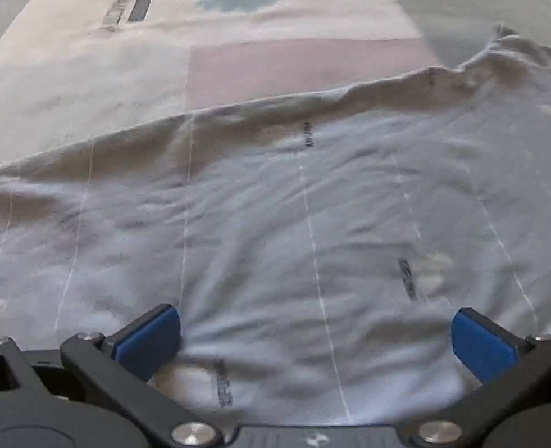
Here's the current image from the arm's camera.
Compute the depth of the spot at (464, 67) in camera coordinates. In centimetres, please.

23.6 centimetres

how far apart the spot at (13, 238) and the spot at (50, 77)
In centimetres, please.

13.1 centimetres

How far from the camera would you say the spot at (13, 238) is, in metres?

0.167 metres

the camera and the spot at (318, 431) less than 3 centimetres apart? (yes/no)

No

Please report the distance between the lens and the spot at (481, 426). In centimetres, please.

5.8 centimetres

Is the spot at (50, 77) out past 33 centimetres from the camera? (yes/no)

No

